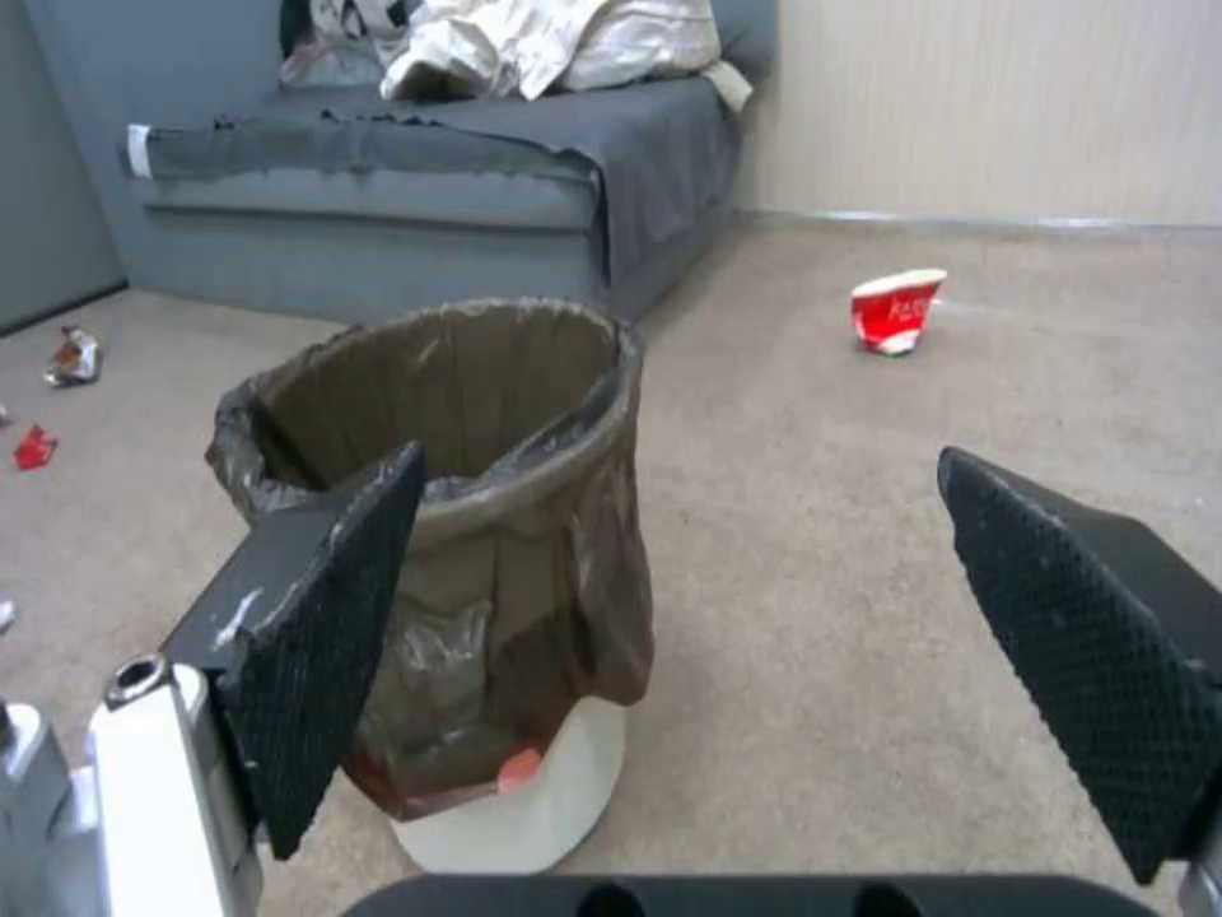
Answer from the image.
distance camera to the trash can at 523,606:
32.9 cm
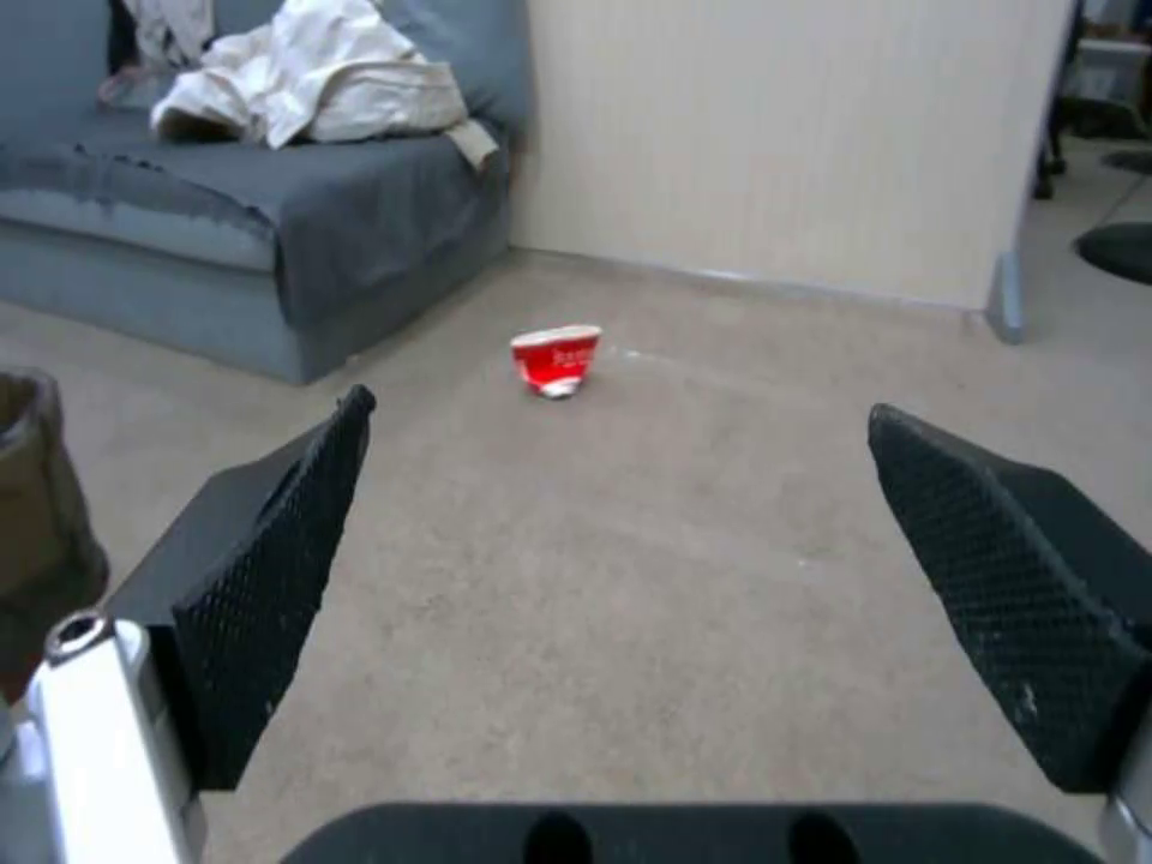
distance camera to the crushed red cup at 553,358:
101.3 cm
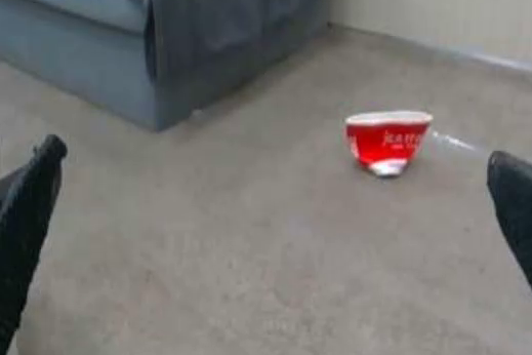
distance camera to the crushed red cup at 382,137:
91.7 cm
